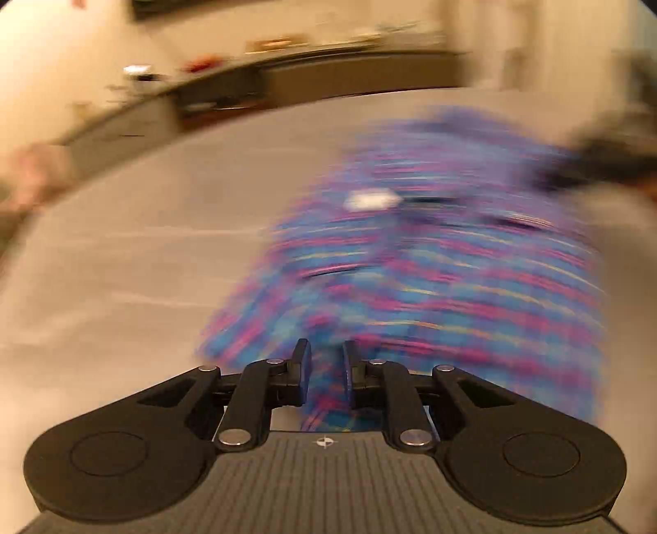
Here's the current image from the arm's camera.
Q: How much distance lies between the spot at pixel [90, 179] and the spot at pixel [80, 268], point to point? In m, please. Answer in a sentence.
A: The segment joining the spot at pixel [90, 179] and the spot at pixel [80, 268] has a length of 1.341 m.
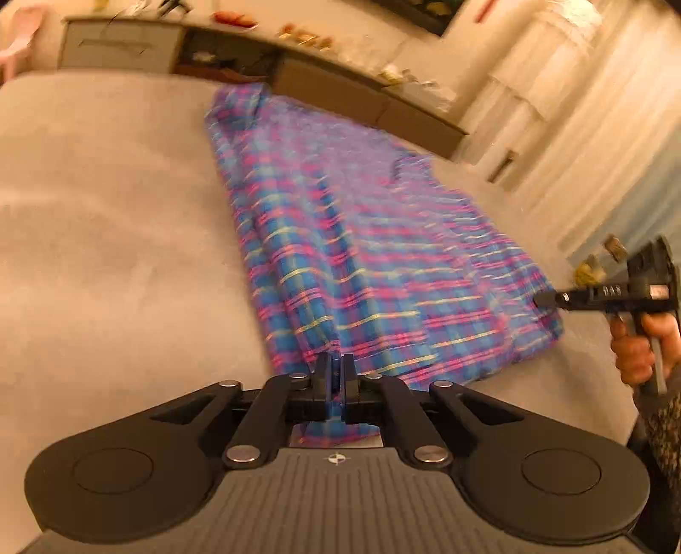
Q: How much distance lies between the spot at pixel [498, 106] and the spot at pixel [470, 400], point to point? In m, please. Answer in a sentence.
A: The segment joining the spot at pixel [498, 106] and the spot at pixel [470, 400] has a length of 2.034 m.
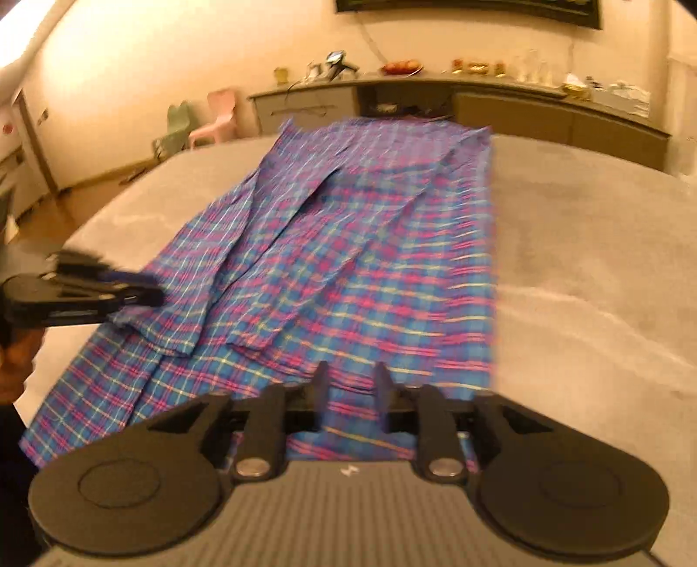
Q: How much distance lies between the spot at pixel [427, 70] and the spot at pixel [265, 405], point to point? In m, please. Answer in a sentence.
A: The segment joining the spot at pixel [427, 70] and the spot at pixel [265, 405] has a length of 1.856 m.
